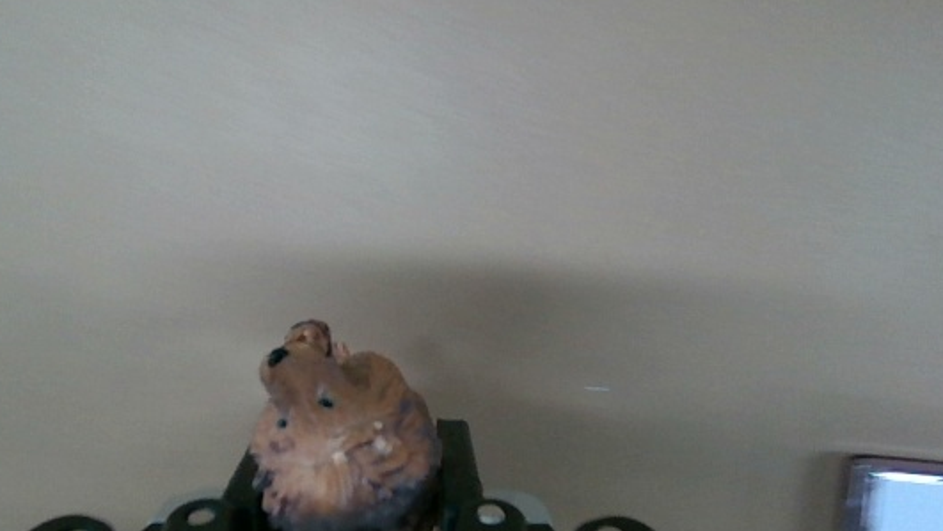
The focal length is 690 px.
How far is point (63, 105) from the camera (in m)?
0.25
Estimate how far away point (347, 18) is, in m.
0.25
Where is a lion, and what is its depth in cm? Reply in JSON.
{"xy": [343, 451], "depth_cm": 10.8}
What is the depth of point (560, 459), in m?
0.25
